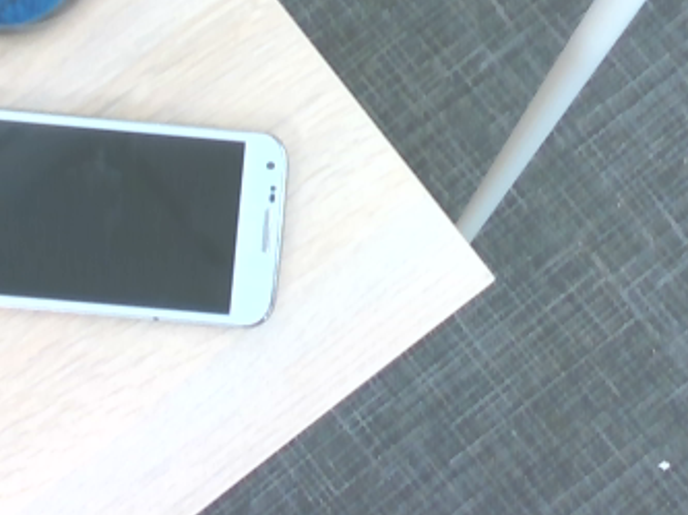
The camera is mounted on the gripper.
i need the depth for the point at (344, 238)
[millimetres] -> 451 mm.
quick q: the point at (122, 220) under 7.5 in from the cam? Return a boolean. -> False
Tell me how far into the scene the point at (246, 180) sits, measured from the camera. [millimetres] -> 444 mm.
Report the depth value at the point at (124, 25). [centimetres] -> 45 cm.
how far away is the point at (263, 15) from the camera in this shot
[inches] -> 18 in.
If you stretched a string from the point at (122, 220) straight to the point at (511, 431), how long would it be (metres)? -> 0.81 m.
